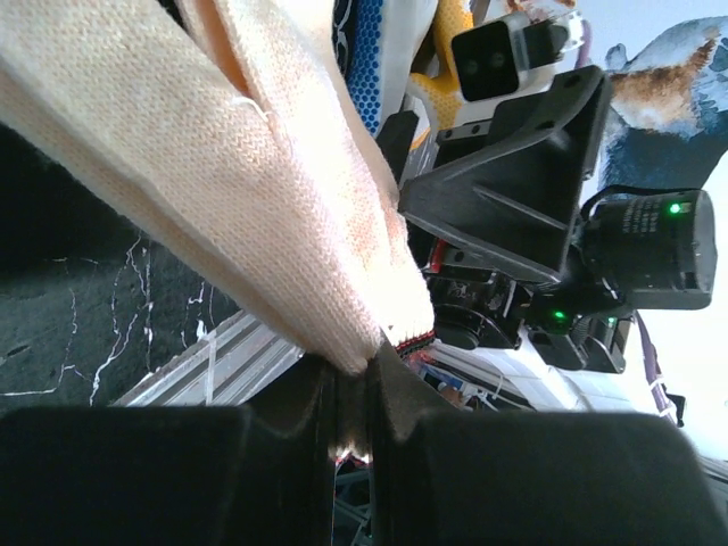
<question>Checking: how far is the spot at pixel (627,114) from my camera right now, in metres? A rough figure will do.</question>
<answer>roughly 0.56 m</answer>
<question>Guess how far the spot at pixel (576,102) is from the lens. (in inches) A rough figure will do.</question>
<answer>roughly 8 in</answer>
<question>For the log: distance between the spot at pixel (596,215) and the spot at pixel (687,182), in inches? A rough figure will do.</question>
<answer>roughly 17 in</answer>
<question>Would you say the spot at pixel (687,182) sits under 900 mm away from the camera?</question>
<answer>yes</answer>
